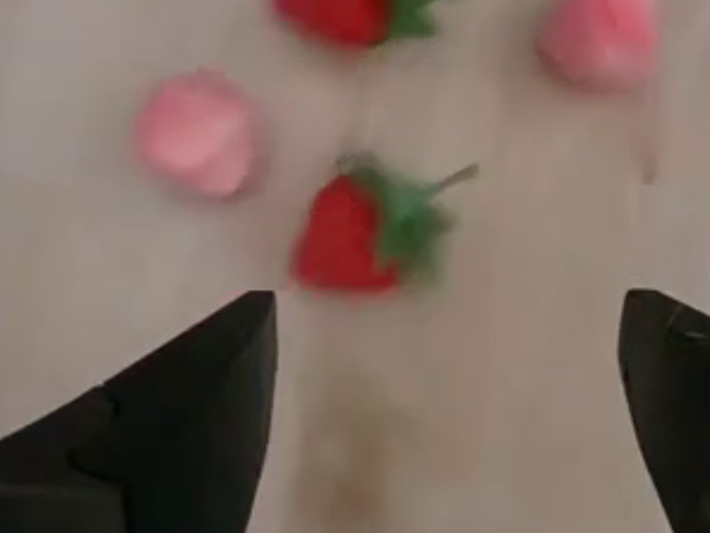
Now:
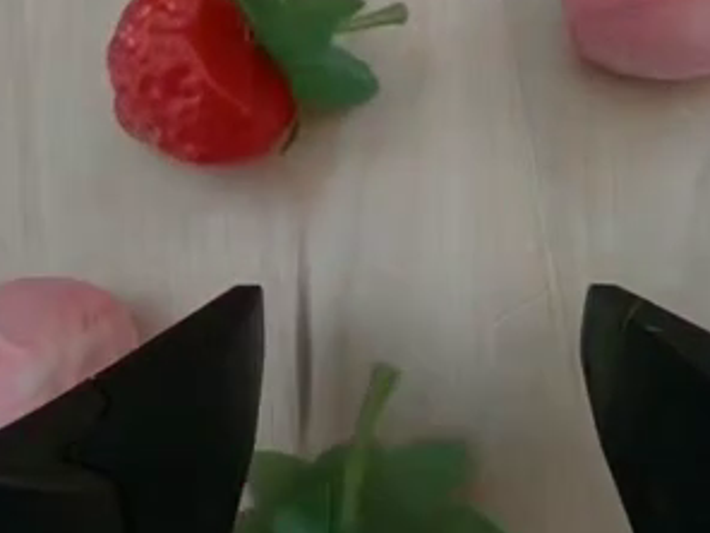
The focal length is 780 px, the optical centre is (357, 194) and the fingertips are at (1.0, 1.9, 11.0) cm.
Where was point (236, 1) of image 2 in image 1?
out of view
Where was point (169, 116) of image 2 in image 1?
[329, 9]
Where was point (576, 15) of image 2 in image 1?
[550, 34]
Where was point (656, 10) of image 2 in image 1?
[593, 45]
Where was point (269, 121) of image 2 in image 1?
[375, 31]
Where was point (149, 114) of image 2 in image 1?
[316, 3]
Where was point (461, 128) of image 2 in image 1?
[467, 69]
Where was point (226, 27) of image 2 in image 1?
out of view
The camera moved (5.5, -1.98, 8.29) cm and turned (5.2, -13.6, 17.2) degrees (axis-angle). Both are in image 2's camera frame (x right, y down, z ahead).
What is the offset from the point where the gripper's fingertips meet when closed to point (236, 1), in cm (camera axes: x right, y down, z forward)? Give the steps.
Same point in image 1: out of view, so can't triangulate
Depth by eye ≈ 11.4 cm
Right of the camera = (x - centre x) * depth / focal length = (236 - 357) * 11.4 / 780 = -1.8 cm
Down from the camera = (y - centre y) * depth / focal length = (1 - 194) * 11.4 / 780 = -2.8 cm
From the fingertips = (right, down, depth) - fingertips = (-1.8, -2.8, 11.4) - (1.0, 1.9, 11.0) = (-2.8, -4.7, 0.4) cm
Is that point where the fingertips would close? no
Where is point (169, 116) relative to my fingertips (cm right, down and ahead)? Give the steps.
Same point in image 1: (329, 9)
Lens distortion: small
With the camera's turn undone = (329, 9) rotated by (-5.2, 13.6, -17.2) degrees = (469, 69)
Parallax in x = 469 - 169 = 300 px
Pixels from centre = 469 - 357 = 112 px
Depth = (focal length * move right - pixels from centre * move ahead) / parallax = (780 * 5.5 - 112 * 8.29) / 300 = (4290 - 928.48) / 300 = 3361.52 / 300 = 11.2 cm
Right of the camera = (x - centre x) * depth / focal length = (169 - 357) * 11.2 / 780 = -2.7 cm
Down from the camera = (y - centre y) * depth / focal length = (116 - 194) * 11.2 / 780 = -1.1 cm
From the fingertips = (right, down, depth) - fingertips = (-2.7, -1.1, 11.2) - (1.0, 1.9, 11.0) = (-3.7, -3.0, 0.2) cm
Is that point where the fingertips would close? no
